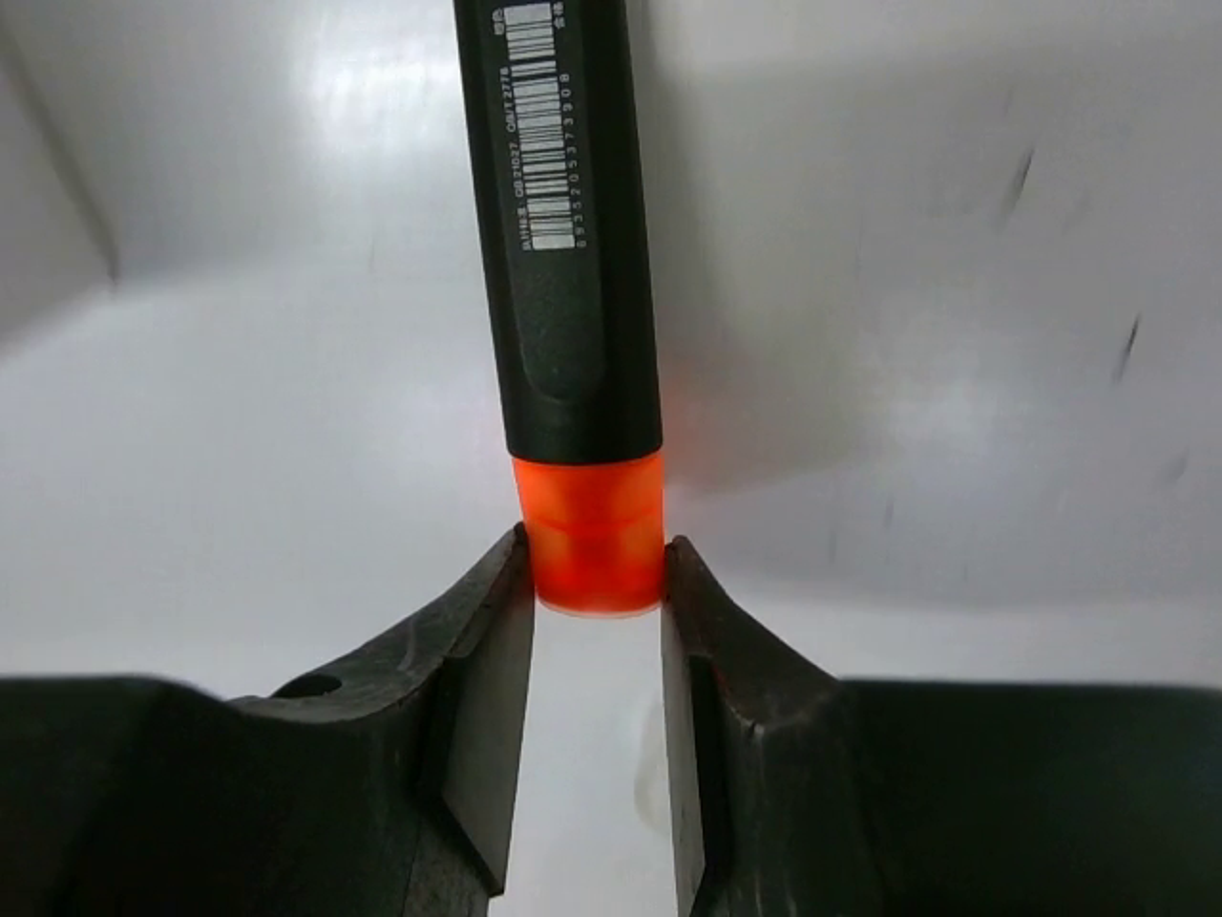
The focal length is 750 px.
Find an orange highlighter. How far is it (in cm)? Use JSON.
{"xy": [545, 65], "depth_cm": 10.1}
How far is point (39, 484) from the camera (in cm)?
18.1
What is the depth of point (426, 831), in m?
0.067
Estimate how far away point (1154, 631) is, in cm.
15.7
